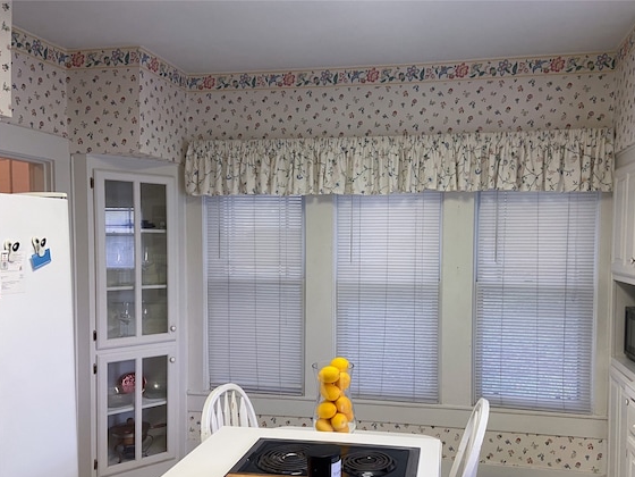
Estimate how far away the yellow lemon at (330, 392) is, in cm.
211.9
